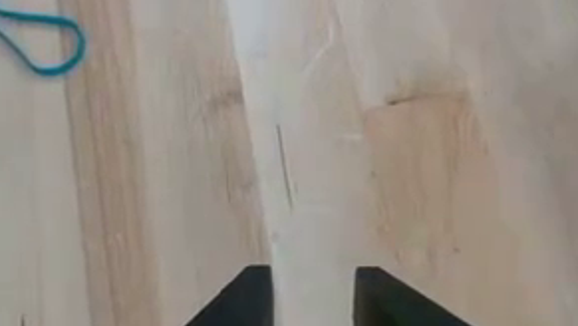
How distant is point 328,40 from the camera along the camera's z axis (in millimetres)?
276

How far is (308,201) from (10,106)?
5.37 inches

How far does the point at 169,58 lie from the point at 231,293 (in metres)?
0.202

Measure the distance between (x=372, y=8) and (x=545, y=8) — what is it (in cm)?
7.1

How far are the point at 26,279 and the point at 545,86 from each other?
217 mm

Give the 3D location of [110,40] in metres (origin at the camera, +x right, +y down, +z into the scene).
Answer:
(-0.079, -0.054, 0.286)

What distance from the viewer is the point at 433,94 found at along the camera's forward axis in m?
0.263

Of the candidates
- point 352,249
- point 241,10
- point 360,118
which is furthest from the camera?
point 241,10

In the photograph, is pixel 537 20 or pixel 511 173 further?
pixel 537 20

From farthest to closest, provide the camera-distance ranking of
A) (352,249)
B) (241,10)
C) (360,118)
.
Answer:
1. (241,10)
2. (360,118)
3. (352,249)

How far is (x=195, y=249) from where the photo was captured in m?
0.246

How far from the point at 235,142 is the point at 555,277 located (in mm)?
130

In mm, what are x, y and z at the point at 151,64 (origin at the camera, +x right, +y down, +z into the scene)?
(-59, -42, 279)

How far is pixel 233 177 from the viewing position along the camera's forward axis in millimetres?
256

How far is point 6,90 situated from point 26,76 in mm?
10

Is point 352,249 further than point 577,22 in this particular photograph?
No

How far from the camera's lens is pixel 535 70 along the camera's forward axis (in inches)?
10.36

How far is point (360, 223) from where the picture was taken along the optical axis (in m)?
0.244

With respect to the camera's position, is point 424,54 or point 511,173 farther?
point 424,54

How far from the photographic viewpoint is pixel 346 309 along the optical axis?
0.763 ft

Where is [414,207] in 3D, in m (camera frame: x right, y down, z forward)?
(0.047, 0.017, 0.245)

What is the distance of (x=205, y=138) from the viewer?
263 millimetres

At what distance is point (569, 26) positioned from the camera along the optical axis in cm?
26.9
